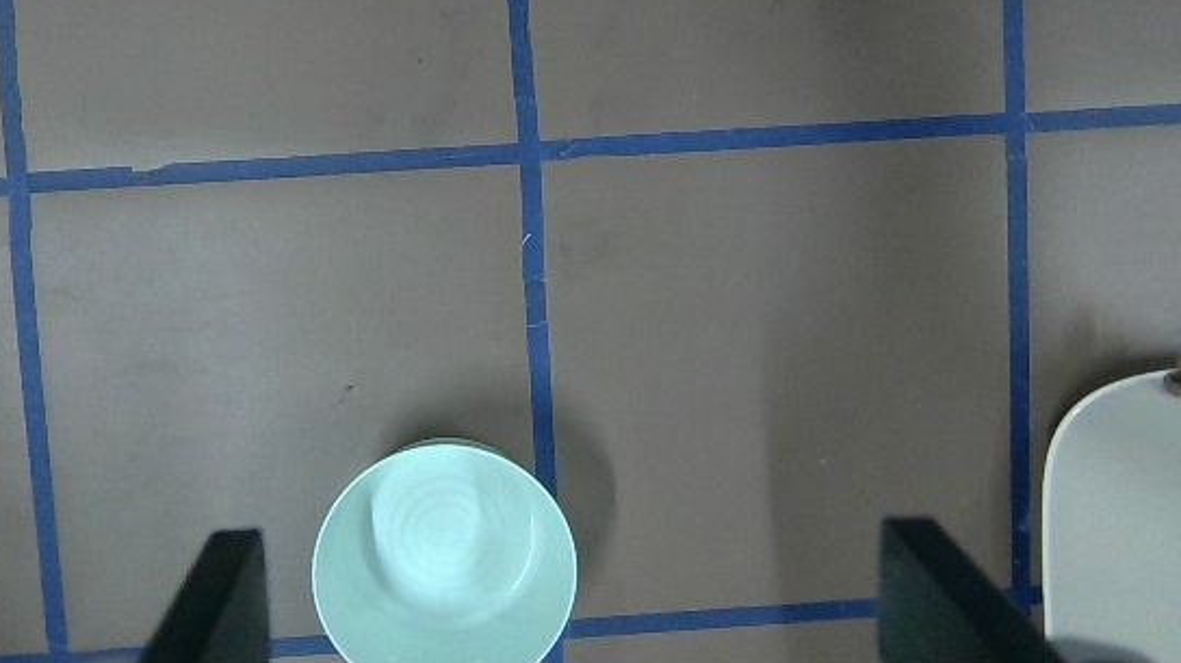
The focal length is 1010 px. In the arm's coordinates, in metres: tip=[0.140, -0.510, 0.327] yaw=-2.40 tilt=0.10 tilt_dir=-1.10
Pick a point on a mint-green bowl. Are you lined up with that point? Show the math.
Mint-green bowl: pixel (447, 573)
Spot straight below the gripper: (505, 300)
Error right in the picture ~ -0.032 m
Error up in the picture ~ -0.135 m
Picture right, in the arm's axes = (cos(yaw), sin(yaw)) = (cos(-2.40), sin(-2.40)) = (-0.737, -0.675)
Picture up, in the arm's axes = (-sin(yaw), cos(yaw)) = (0.675, -0.737)
Move = error right * picture right + error up * picture up = -0.032 * (-0.737, -0.675) + (-0.135) * (0.675, -0.737) = (-0.068, 0.121) m
Goal = tip + move = (0.140, -0.510) + (-0.068, 0.121) = (0.072, -0.389) m
Distance to move = sqrt((-0.068)**2 + 0.121**2) = 0.139 m
Lined up (within 0.02 m)? 0.139 >= 0.02, so no
